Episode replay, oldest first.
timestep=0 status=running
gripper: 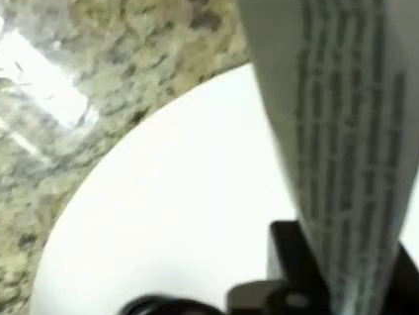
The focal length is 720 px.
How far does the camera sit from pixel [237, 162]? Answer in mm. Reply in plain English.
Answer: As far as I can tell, pixel [237, 162] is 335 mm from the camera.
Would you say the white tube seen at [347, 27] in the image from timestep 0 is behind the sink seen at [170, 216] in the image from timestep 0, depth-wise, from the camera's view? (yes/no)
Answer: No.
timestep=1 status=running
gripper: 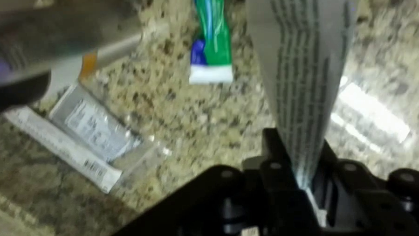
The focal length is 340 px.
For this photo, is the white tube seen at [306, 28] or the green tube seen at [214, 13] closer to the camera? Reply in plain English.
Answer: Out of the white tube seen at [306, 28] and the green tube seen at [214, 13], closest to the camera is the white tube.
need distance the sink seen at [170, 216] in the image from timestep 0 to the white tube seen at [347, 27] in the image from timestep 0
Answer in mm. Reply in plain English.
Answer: The direct distance between the sink seen at [170, 216] in the image from timestep 0 and the white tube seen at [347, 27] in the image from timestep 0 works out to 203 mm.
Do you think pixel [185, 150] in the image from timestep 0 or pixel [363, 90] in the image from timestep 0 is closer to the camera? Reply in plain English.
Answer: Looking at pixel [185, 150] in the image from timestep 0 and pixel [363, 90] in the image from timestep 0, what sits nearer the lens is pixel [363, 90] in the image from timestep 0.
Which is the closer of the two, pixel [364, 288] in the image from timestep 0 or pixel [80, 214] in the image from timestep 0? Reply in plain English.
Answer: Between pixel [364, 288] in the image from timestep 0 and pixel [80, 214] in the image from timestep 0, the lens is nearest to pixel [364, 288] in the image from timestep 0.
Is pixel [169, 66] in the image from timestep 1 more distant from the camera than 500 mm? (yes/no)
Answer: No.
